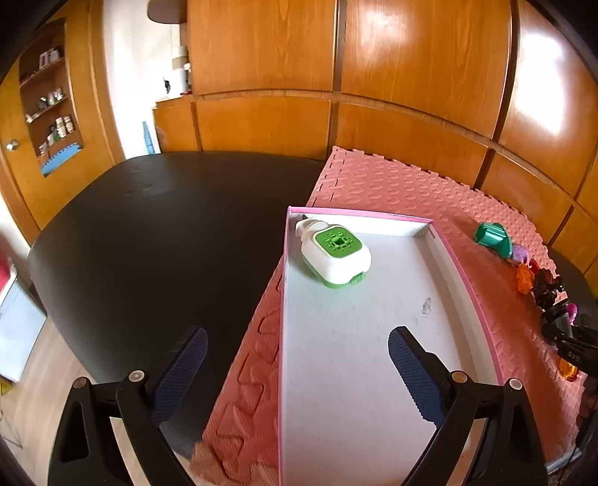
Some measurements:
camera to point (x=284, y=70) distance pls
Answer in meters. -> 0.378 meters
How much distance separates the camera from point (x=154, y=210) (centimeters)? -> 36.1 centimeters
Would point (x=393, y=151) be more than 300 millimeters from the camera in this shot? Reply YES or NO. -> YES
